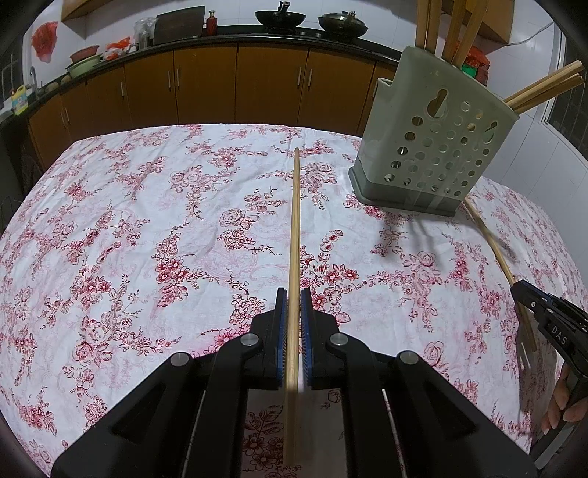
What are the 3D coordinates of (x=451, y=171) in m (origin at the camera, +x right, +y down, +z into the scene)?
(0.147, -0.063, 0.168)

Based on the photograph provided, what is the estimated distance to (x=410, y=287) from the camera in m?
0.147

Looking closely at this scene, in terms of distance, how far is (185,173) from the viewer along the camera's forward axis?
196mm

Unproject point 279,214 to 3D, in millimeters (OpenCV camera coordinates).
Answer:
(-11, -19, 176)

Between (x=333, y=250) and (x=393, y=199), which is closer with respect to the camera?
(x=333, y=250)

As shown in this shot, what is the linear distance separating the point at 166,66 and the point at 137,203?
1.329 m

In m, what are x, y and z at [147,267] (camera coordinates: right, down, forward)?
(-0.099, 0.020, 0.130)

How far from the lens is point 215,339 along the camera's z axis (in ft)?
0.362

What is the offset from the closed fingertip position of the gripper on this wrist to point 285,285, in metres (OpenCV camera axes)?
(-0.004, -0.006, 0.008)

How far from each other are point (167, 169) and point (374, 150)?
0.197 meters

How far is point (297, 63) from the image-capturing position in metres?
0.949

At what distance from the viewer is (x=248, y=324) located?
118 millimetres

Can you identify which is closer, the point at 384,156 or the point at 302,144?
the point at 384,156

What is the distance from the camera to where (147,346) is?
9.8 centimetres

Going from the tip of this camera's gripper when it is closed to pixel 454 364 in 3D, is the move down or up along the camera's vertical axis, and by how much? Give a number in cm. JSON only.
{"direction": "down", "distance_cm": 5.2}

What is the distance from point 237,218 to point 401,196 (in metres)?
0.148

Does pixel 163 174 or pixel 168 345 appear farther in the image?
pixel 163 174

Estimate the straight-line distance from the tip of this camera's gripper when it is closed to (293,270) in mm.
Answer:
17

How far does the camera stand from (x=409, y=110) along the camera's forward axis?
0.126 m

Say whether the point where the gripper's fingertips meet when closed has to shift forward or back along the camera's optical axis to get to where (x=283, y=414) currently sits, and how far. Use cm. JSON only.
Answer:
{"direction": "back", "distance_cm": 4.1}

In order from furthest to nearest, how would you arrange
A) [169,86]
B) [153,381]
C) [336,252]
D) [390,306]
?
[169,86], [336,252], [390,306], [153,381]

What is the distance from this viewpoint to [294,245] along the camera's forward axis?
0.150 meters

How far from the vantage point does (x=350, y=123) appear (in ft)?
4.068

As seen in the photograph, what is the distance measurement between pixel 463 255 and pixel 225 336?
0.714 feet

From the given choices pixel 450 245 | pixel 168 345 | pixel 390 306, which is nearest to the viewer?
pixel 168 345

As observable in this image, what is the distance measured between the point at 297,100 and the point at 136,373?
136.1 cm

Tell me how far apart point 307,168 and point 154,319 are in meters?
0.189
